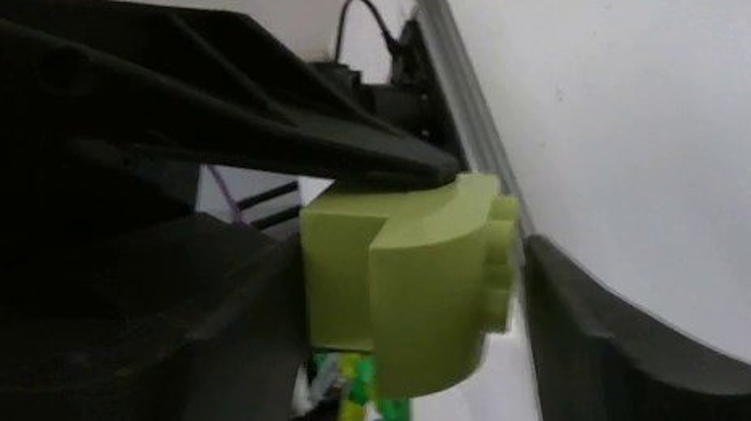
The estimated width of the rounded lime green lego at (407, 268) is 4.3 centimetres.
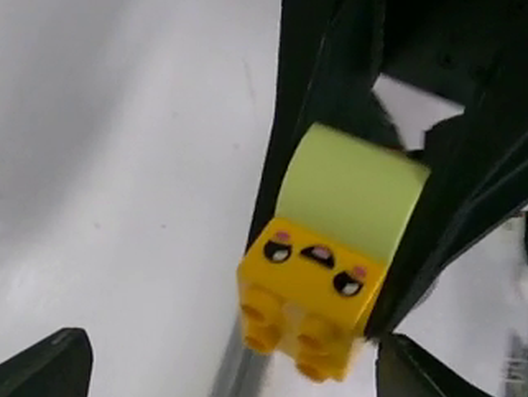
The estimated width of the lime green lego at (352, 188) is 3.1 centimetres.
